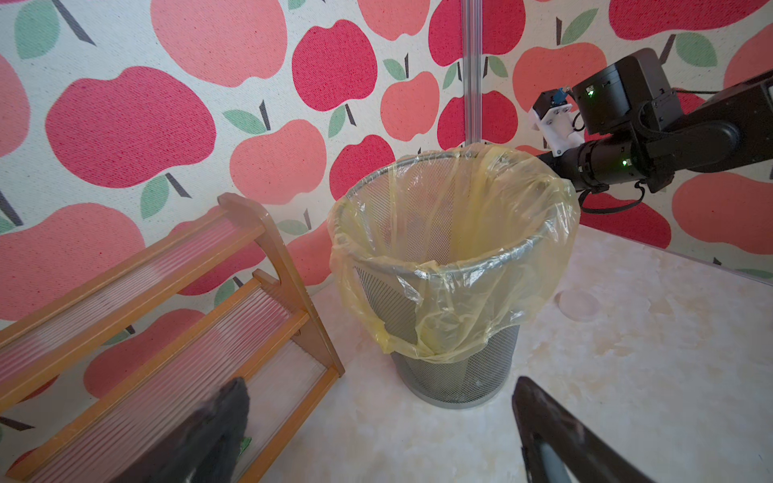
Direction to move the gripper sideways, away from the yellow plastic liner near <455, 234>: left.
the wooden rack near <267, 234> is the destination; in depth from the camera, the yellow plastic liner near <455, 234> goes closer
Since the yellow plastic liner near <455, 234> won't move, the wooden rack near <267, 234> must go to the right in the image to meet it.
